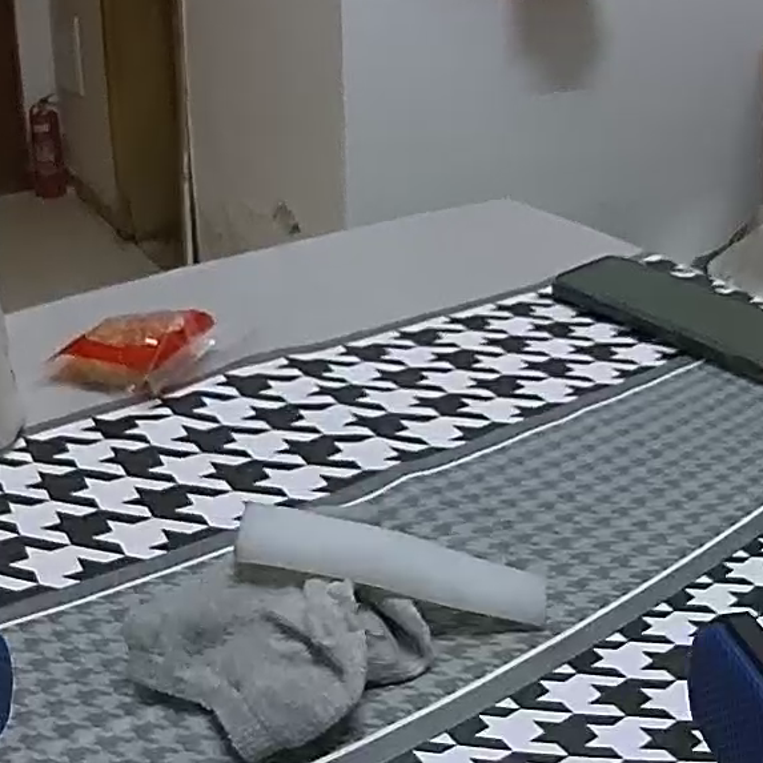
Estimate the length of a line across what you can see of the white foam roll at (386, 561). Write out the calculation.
Physical size ~ 10.7 cm
Opposite edges: (239, 528), (545, 597)
Apparent size = sqrt((545 - 239)**2 + (597 - 528)**2) = 314 px
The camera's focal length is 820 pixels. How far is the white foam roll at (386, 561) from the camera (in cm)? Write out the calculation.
Distance from the camera = focal length * physical size / apparent size = 820 * 10.7 / 314 = 27.9 cm
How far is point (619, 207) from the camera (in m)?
1.87
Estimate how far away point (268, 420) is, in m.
0.39
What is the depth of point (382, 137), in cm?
146.7
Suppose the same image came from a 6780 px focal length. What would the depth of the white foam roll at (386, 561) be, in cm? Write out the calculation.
Distance from the camera = focal length * physical size / apparent size = 6780 * 10.7 / 314 = 231.0 cm
